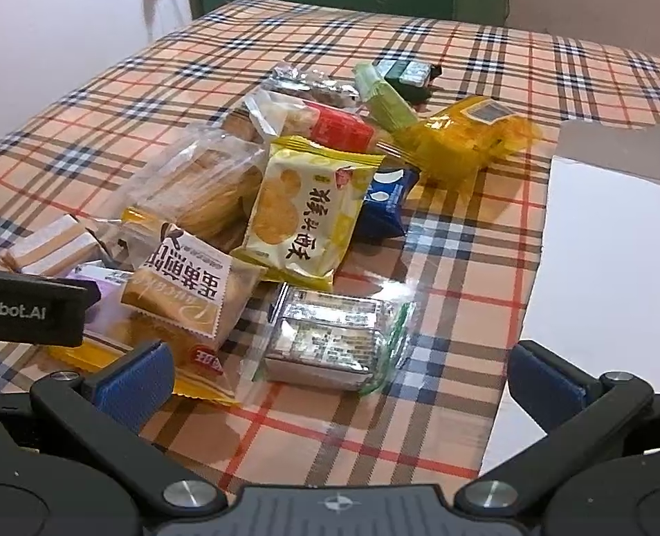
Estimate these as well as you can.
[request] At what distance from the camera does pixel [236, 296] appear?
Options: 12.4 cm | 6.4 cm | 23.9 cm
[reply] 23.9 cm
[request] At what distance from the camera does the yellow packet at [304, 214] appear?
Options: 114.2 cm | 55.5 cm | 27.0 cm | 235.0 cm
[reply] 27.0 cm
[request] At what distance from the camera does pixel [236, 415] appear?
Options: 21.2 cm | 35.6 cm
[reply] 21.2 cm
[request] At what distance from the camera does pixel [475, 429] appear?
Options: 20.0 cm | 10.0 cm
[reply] 20.0 cm
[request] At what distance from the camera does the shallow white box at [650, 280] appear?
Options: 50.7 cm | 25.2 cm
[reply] 25.2 cm
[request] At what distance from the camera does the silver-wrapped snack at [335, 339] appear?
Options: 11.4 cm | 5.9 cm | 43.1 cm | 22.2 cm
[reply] 22.2 cm
